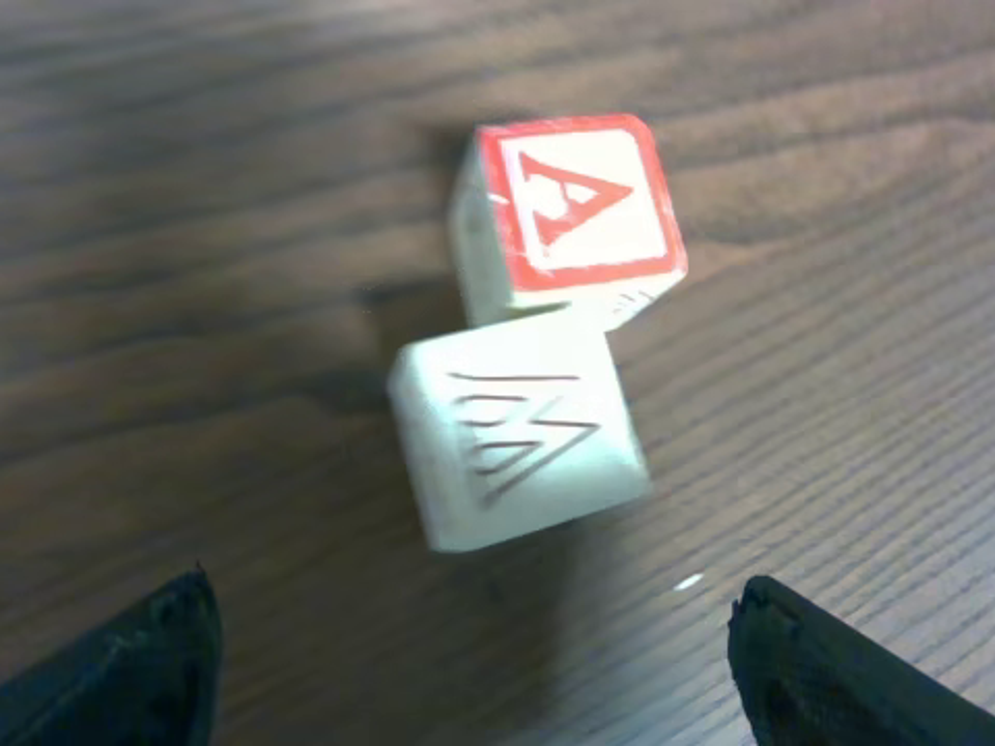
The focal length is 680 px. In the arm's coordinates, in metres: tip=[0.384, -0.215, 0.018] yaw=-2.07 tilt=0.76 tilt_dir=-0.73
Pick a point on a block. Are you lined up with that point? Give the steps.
Block: at (517, 432)
Going straight down, the gripper lands at: (441, 602)
Error right in the picture ≈ 0.005 m
Error up in the picture ≈ 0.024 m
Picture right, in the arm's axes = (cos(yaw), sin(yaw)) = (cos(-2.07), sin(-2.07)) = (-0.479, -0.878)
Picture up, in the arm's axes = (-sin(yaw), cos(yaw)) = (0.878, -0.479)
Move = error right × picture right + error up × picture up = 0.005 × (-0.479, -0.878) + 0.024 × (0.878, -0.479) = (0.019, -0.016) m
Target = tip + move = (0.384, -0.215) + (0.019, -0.016) = (0.403, -0.231) m
Length of the move = √(0.019² + (-0.016)²) = 0.025 m
Lined up (within 0.02 m)? 0.025 ≥ 0.02, so no
